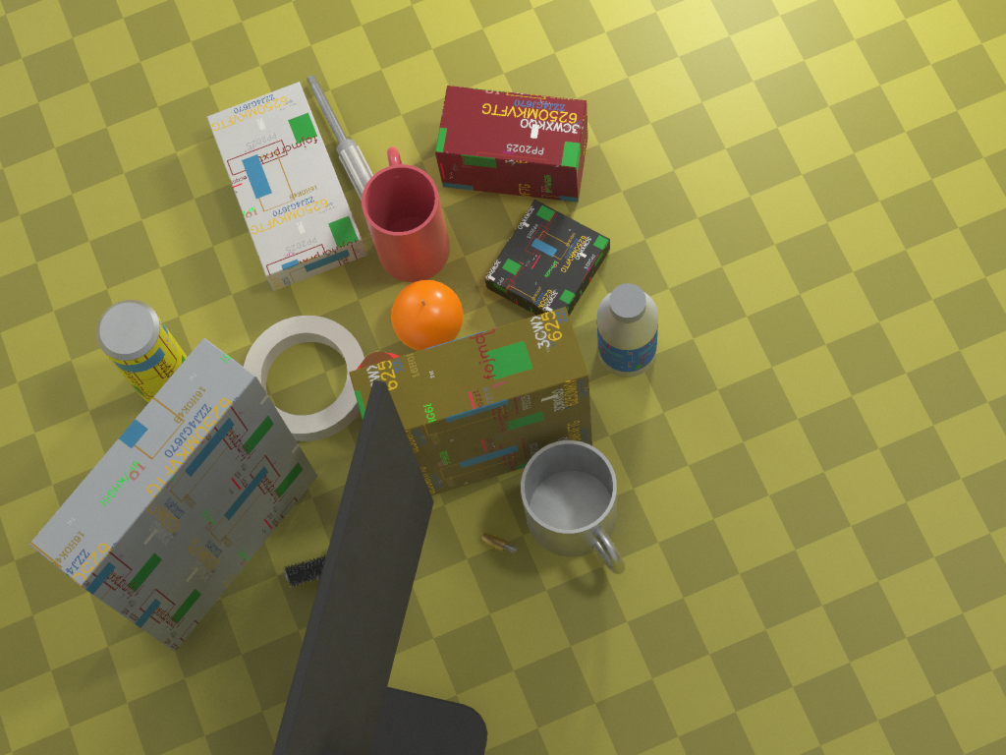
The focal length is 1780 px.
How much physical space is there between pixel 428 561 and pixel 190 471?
11.64 inches

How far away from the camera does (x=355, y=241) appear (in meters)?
1.57

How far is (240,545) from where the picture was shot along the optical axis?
4.855 feet

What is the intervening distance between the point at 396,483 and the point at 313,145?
1.470ft

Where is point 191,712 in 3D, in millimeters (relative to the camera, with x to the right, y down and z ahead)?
(-261, 280, 1488)

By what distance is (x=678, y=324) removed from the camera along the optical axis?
5.145 ft

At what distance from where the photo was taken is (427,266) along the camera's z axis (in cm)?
157.2

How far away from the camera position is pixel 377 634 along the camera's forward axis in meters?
1.32

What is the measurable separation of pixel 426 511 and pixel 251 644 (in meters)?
0.20

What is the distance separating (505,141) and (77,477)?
1.565 feet

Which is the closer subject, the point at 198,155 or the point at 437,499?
the point at 437,499

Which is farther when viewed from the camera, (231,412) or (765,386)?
(765,386)

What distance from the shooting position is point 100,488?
1263 millimetres

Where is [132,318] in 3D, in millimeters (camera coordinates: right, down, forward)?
(-304, -49, 1458)

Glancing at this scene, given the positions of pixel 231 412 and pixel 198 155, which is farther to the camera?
pixel 198 155

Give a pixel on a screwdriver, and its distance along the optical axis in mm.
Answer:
(345, 145), 1622 mm

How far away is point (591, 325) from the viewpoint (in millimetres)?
1573

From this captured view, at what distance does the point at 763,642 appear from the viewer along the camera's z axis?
1.48 meters
